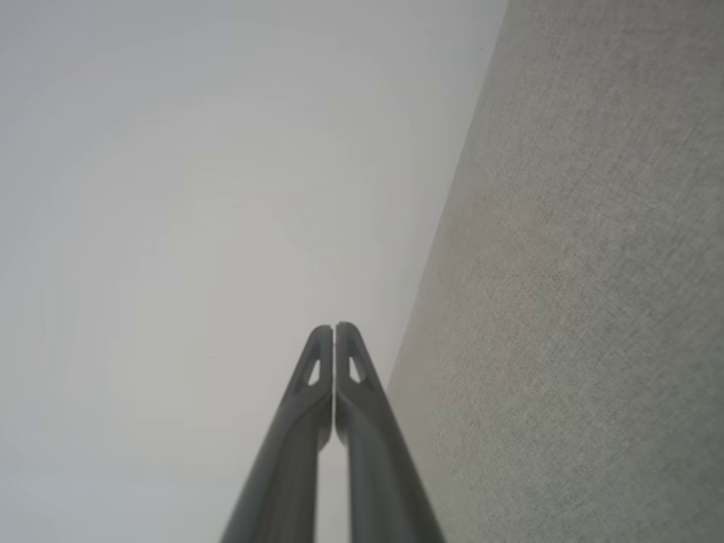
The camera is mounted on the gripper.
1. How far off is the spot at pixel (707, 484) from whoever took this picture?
13.1 cm.
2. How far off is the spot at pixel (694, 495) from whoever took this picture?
13.5 cm.
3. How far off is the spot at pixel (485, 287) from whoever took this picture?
28.5 cm.
